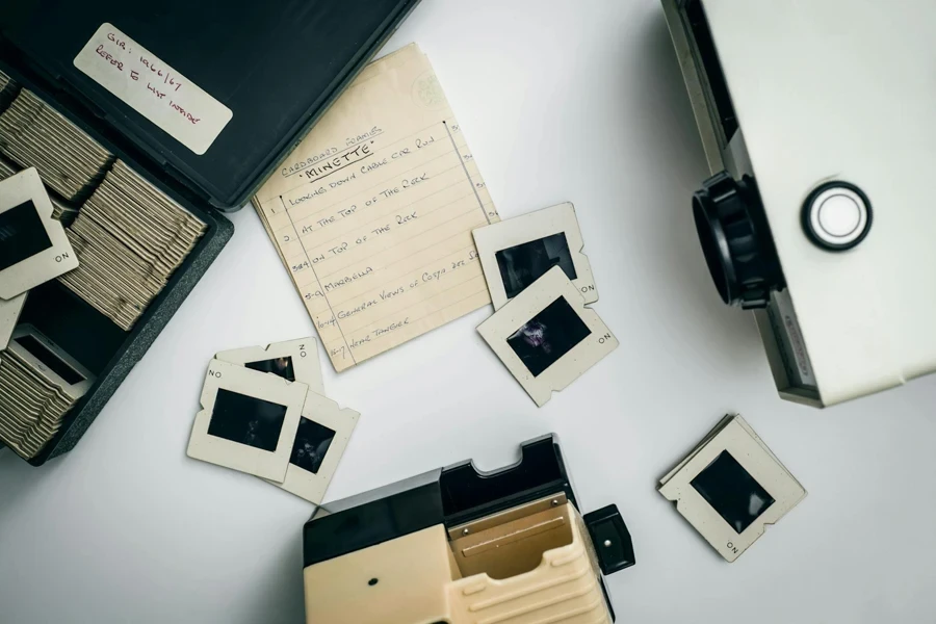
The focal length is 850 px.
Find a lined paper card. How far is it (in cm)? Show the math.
Pixel: (382, 212)
Opposite edges: (363, 359), (400, 50)
Size in pixels = √((400 - 363)² + (359 - 50)²) = 311 px
True size ≈ 15.4 cm
Distance from the camera = focal length × true size / size in pixels = 850 × 15.4 / 311 = 42.1 cm
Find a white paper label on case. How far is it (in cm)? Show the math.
Pixel: (152, 88)
Opposite edges: (87, 43), (216, 134)
Size in pixels = √((216 - 87)² + (134 - 43)²) = 158 px
True size ≈ 7.1 cm
Distance from the camera = focal length × true size / size in pixels = 850 × 7.1 / 158 = 38.2 cm
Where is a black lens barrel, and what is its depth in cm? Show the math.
Pixel: (736, 240)
Opposite edges: (717, 174), (757, 307)
Size in pixels = √((757 - 717)² + (307 - 174)²) = 139 px
True size ≈ 5.5 cm
Distance from the camera = focal length × true size / size in pixels = 850 × 5.5 / 139 = 33.6 cm
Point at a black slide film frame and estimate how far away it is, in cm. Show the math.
Pixel: (732, 492)
Opposite edges: (706, 466), (758, 517)
Size in pixels = √((758 - 706)² + (517 - 466)²) = 73 px
True size ≈ 3.6 cm
Distance from the camera = focal length × true size / size in pixels = 850 × 3.6 / 73 = 41.9 cm
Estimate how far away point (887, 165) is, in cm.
31.7
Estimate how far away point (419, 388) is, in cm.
42.4
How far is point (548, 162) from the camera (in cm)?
41.8
